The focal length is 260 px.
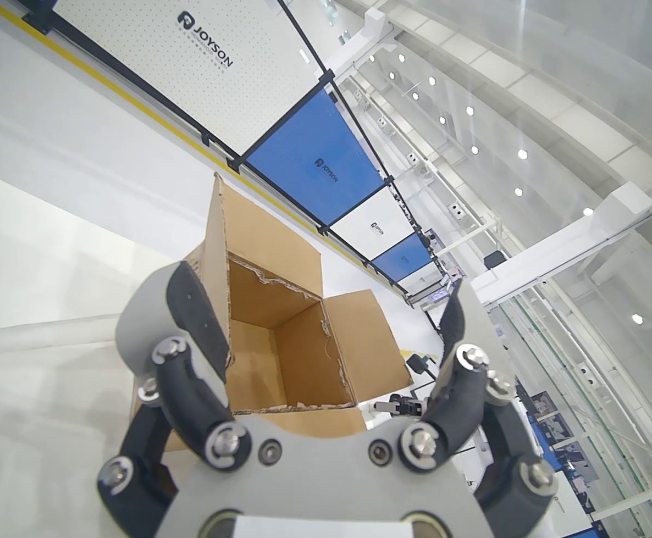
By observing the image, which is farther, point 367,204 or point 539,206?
point 539,206

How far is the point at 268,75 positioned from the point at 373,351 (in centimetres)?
217.8

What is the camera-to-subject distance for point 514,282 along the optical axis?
17.430 ft

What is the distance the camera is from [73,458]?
10.15 inches

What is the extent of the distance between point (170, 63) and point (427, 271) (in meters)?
4.960

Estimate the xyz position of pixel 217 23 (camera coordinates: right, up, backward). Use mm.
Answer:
(-702, 1578, -1583)

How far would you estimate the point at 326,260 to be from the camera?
122.00 inches

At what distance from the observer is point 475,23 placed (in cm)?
429.0

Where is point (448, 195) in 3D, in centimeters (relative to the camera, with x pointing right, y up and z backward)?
(292.9, 176.6, -625.4)

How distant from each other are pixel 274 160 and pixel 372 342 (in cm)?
232.6

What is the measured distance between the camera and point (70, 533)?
0.220 metres

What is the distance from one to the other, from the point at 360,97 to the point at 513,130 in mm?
3325

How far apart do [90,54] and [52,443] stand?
2480 mm

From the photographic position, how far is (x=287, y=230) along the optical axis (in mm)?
567

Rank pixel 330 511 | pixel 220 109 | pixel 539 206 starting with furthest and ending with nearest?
pixel 539 206 > pixel 220 109 > pixel 330 511

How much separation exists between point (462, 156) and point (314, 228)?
5170 mm

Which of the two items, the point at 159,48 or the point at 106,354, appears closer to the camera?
the point at 106,354

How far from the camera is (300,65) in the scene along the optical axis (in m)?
1.916

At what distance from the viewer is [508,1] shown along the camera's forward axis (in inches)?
138.70

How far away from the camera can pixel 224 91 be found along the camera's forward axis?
6.203 ft

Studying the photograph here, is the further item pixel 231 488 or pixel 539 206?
pixel 539 206

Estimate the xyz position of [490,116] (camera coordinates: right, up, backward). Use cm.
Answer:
(330.4, 308.6, -512.0)

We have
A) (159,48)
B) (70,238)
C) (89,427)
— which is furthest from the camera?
(159,48)
